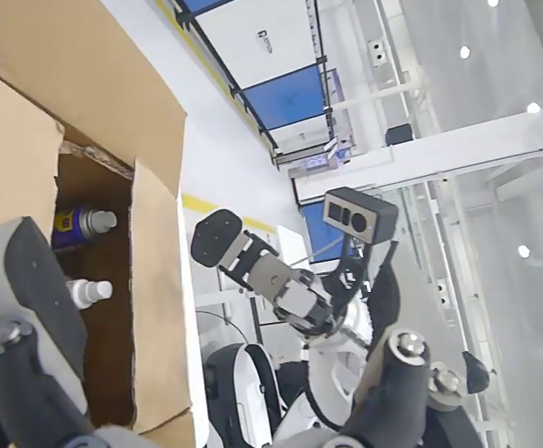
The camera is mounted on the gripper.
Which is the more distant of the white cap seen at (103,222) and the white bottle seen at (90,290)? That's the white cap.
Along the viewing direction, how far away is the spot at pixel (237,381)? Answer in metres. It's 1.836 metres away.
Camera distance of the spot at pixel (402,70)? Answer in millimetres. It's 6805 millimetres away.
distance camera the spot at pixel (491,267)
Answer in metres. Close to 6.610 metres.
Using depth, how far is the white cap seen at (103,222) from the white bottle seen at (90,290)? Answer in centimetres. I'd say 8.4 centimetres.
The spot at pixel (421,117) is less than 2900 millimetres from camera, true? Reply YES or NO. NO
